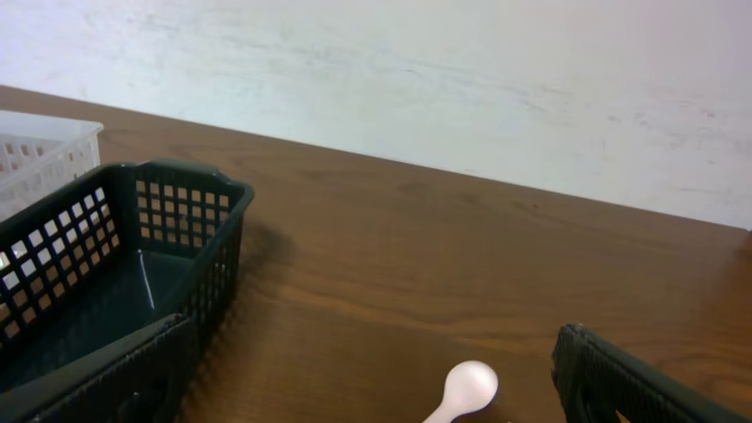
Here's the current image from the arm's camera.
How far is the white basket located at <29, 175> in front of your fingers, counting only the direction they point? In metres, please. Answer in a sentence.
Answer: The gripper's remaining advance to be level with the white basket located at <29, 175> is 0.199 m.
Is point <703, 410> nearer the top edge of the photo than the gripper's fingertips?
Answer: No.
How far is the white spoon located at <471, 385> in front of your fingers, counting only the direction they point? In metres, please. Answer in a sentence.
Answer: The gripper's remaining advance to be level with the white spoon located at <471, 385> is 0.128 m.
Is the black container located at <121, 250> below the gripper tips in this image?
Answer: No.
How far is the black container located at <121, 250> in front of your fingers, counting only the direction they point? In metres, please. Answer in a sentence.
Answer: The gripper's remaining advance to be level with the black container located at <121, 250> is 0.211 m.
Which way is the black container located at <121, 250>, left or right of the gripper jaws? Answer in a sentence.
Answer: With respect to the fingers, the black container located at <121, 250> is located on the left.
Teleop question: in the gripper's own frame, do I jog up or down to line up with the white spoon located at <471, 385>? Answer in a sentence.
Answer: In the gripper's own frame, the vertical direction toward the white spoon located at <471, 385> is down.
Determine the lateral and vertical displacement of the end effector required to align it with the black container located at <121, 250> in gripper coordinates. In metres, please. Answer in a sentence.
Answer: The sideways and vertical offset from the gripper's axis to the black container located at <121, 250> is 0.220 m to the left and 0.098 m down.
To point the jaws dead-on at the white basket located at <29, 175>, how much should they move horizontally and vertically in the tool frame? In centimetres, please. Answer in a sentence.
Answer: To line the gripper up with the white basket located at <29, 175> in its own frame, it should move 26.3 cm to the left and 2.5 cm down.
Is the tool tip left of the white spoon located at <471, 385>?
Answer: Yes.
